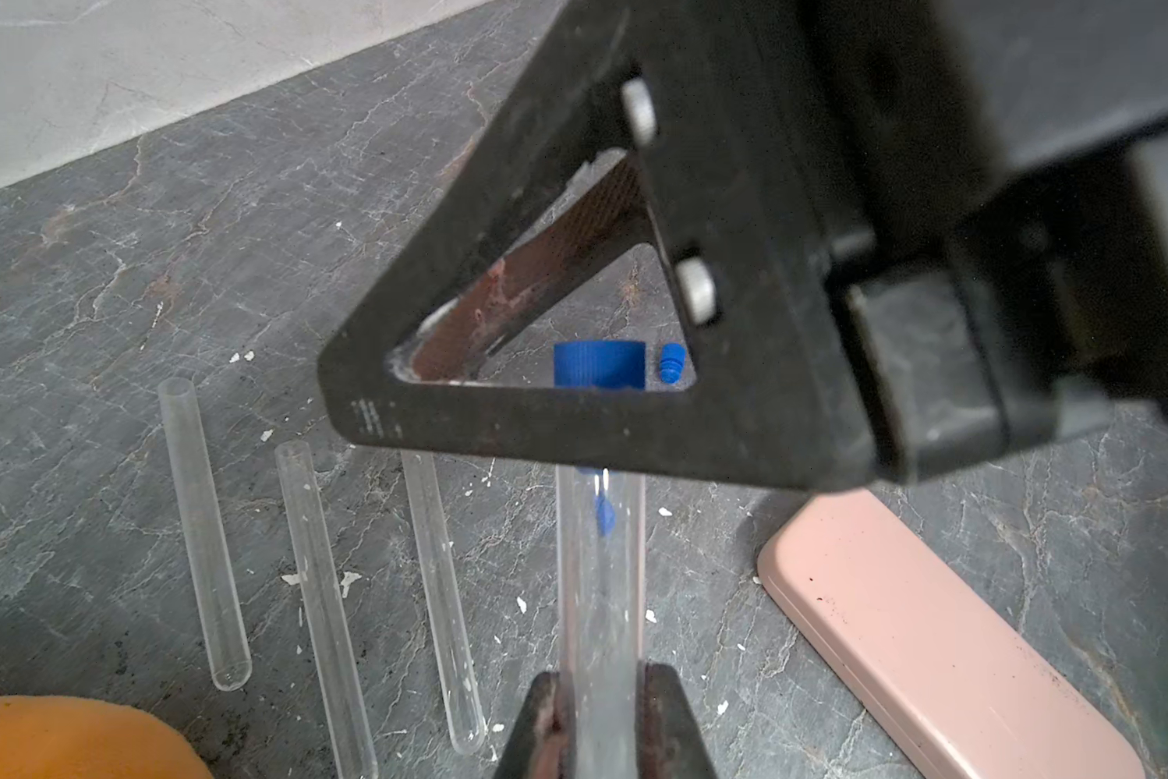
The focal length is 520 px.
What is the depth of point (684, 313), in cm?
6.1
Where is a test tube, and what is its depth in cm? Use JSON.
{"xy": [348, 727], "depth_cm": 21.5}
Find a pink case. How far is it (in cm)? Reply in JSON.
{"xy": [1019, 752], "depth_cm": 21.4}
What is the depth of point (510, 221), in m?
0.076
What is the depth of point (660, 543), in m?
0.271
